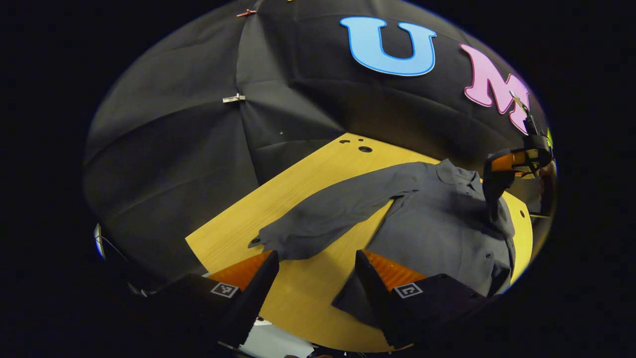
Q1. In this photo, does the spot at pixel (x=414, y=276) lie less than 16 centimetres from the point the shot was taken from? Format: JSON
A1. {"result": true}

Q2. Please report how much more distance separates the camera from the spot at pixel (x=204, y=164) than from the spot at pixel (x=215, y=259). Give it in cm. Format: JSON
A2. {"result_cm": 32.1}

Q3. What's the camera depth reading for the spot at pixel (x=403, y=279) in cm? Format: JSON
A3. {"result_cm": 7.9}

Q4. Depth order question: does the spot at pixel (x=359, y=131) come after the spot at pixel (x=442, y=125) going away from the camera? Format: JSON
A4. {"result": true}

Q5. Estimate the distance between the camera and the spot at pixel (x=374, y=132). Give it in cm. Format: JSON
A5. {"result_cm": 61.4}

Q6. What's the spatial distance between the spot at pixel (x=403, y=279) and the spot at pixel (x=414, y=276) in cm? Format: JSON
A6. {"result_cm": 1.0}

